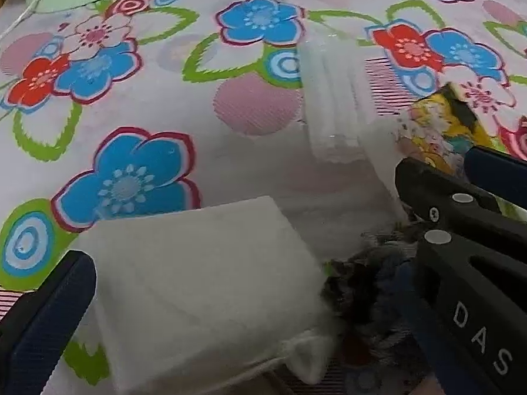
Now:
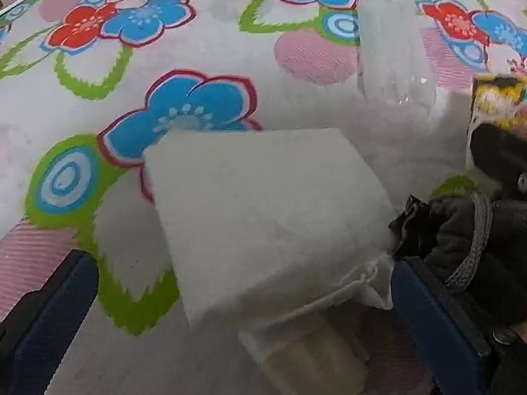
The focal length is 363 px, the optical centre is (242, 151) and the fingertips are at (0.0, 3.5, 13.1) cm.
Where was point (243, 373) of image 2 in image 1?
out of view
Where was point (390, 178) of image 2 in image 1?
[329, 233]
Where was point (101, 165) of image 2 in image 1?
[56, 230]
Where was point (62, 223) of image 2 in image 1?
[25, 286]
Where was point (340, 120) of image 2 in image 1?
[277, 174]
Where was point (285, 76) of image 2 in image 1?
[223, 129]
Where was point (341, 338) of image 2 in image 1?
[277, 392]
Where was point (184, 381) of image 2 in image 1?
out of view
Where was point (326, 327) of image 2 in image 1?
[263, 383]
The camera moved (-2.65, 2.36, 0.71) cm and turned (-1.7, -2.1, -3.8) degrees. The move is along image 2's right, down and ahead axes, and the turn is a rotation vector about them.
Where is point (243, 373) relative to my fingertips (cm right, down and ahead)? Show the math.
Same point in image 1: out of view, so can't triangulate
Estimated depth: about 11.5 cm
Right of the camera: about 0.0 cm
Down from the camera: about 8.2 cm
Offset = (right, down, depth) - fingertips = (0.0, 8.2, 11.5) - (0.0, 3.5, 13.1) = (0.0, 4.7, -1.6) cm
Between the fingers? no
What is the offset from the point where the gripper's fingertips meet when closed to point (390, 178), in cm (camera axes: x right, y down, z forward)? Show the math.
Same point in image 1: (329, 233)
Lens distortion: too large to triangulate
Estimated depth: about 16.1 cm
Right of the camera: about 7.0 cm
Down from the camera: about 1.3 cm
Offset = (right, down, depth) - fingertips = (7.0, 1.3, 16.1) - (0.0, 3.5, 13.1) = (7.0, -2.2, 3.0) cm
Between the fingers? no
